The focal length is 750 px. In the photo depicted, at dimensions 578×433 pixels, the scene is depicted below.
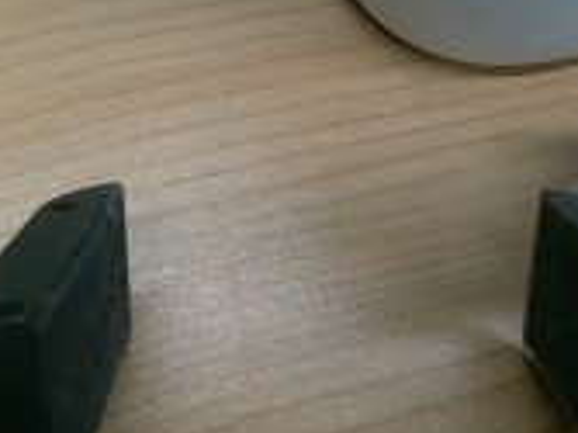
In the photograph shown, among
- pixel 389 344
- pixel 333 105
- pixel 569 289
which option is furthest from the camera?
pixel 333 105

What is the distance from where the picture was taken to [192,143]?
0.410ft

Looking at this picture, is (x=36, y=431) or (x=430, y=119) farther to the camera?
(x=430, y=119)

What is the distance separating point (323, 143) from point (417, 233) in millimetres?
22

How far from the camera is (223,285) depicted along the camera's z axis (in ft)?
0.371

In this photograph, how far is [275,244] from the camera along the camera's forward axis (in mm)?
117

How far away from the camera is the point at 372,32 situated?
140mm

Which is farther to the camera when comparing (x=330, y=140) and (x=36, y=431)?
(x=330, y=140)

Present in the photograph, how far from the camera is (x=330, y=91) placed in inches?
5.20

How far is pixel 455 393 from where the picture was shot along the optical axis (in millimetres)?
108

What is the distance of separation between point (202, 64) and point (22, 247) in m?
0.066

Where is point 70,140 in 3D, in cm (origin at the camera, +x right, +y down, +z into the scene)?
(-3.7, -1.3, 12.4)

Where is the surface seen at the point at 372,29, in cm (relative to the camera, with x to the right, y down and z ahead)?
(1.5, -3.5, 14.0)

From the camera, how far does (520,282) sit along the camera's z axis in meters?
0.117

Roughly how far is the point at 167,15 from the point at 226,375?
0.069m

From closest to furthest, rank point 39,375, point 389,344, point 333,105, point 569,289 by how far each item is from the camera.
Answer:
point 39,375 < point 569,289 < point 389,344 < point 333,105

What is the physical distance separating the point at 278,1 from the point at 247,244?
5.2cm

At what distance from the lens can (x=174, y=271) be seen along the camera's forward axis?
0.372 feet

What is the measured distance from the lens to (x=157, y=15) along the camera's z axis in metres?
0.138

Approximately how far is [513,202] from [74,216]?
2.89 inches

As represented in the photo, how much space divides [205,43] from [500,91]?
0.054 meters

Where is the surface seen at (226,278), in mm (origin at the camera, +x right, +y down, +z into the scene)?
(-10, 9, 114)
